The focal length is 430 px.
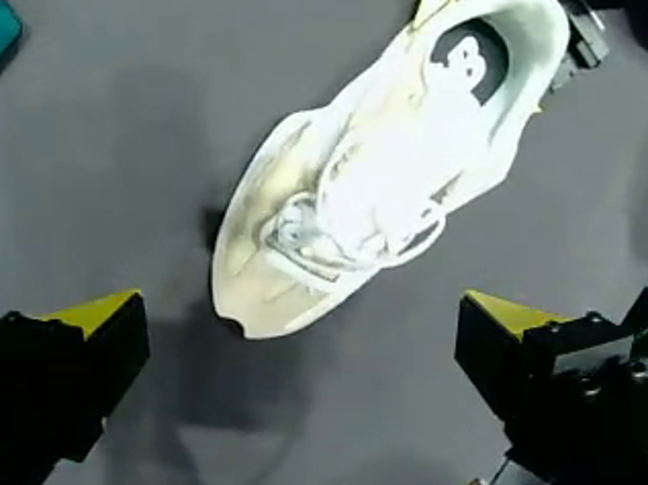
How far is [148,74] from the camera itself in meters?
0.275

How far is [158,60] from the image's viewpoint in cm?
27.3

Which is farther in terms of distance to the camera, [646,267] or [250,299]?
[646,267]

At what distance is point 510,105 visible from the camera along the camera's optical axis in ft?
0.819

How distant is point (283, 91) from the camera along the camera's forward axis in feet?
0.957

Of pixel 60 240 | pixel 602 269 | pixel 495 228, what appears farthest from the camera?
pixel 602 269

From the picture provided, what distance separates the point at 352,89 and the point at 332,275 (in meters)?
0.111

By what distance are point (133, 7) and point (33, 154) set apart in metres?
0.137

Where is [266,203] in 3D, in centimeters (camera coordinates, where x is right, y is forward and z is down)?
(-3.3, 25.1, -2.2)

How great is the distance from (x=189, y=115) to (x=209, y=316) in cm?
15.1

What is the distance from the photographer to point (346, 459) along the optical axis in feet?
1.233

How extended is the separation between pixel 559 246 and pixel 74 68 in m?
0.433

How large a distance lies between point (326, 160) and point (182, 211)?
12.7 centimetres

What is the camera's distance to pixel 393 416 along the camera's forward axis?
0.370 m

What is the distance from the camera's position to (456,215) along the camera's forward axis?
0.334m

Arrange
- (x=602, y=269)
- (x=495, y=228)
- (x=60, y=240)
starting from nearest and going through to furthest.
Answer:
(x=60, y=240), (x=495, y=228), (x=602, y=269)

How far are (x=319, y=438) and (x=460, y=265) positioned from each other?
0.197 meters

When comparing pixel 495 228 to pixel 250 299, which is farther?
pixel 495 228

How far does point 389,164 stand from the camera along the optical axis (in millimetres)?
230

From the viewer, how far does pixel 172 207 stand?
0.300 meters

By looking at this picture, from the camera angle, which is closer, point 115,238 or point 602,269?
point 115,238

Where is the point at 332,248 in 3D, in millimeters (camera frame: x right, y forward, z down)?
(4, 237, 3)

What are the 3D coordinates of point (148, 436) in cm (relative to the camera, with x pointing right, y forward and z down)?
(-15.4, 34.3, 18.4)
